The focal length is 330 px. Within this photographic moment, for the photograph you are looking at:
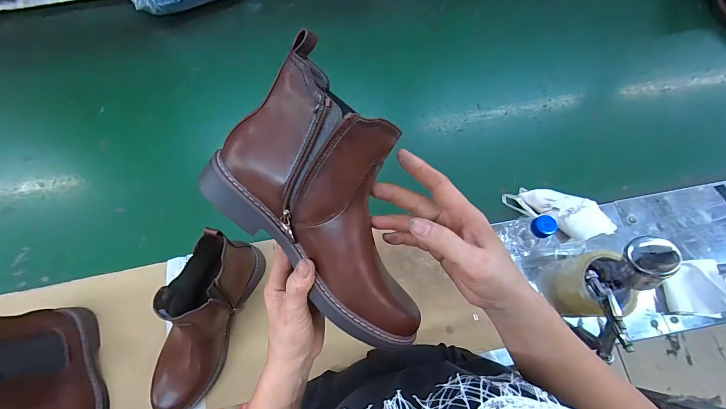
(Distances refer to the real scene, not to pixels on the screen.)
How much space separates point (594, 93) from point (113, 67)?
3.588 ft

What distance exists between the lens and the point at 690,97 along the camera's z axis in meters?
0.782

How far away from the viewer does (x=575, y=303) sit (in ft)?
1.723

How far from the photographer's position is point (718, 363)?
3.854ft

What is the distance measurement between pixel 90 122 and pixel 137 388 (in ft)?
1.784

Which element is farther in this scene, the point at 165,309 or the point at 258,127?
the point at 165,309

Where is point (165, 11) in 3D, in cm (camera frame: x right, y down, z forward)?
(-46.6, -45.6, 78.3)

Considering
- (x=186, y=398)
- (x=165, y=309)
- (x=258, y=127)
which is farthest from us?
(x=186, y=398)

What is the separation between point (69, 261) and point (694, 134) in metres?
1.346

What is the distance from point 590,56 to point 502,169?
40.9cm

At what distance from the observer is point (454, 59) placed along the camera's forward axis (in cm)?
75.5

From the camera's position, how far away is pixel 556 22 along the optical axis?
0.833 m

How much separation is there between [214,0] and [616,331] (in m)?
1.042

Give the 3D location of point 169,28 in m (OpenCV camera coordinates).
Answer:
(-0.465, -0.423, 0.795)

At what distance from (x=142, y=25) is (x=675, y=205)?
120.1 cm

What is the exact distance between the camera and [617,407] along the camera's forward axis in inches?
11.17

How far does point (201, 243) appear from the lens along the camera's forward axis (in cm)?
43.5

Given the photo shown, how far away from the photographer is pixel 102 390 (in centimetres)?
50.8

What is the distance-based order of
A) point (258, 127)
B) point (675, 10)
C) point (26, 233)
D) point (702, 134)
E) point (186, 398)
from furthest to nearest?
1. point (675, 10)
2. point (702, 134)
3. point (26, 233)
4. point (186, 398)
5. point (258, 127)

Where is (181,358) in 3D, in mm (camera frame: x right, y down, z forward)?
(-265, 224, 483)

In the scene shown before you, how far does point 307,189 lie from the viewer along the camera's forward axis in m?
0.285

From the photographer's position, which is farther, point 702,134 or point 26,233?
point 702,134

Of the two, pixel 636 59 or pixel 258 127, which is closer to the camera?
pixel 258 127
